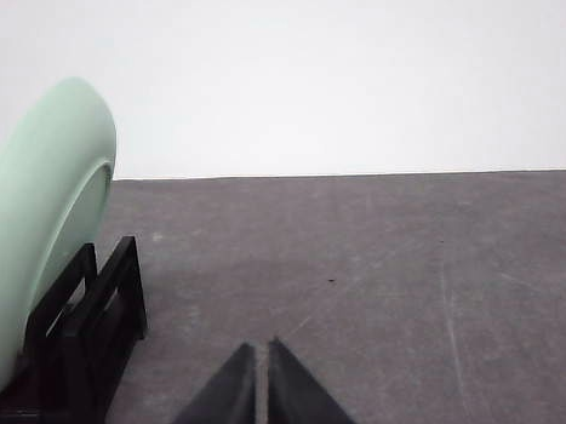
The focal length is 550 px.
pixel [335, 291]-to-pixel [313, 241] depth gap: 90 mm
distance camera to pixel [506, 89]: 709 mm
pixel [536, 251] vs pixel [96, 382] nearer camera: pixel [96, 382]
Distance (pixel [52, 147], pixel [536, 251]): 439 mm
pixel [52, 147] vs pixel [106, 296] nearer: pixel [52, 147]
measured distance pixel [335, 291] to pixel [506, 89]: 411 mm
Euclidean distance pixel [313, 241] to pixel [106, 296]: 267 mm
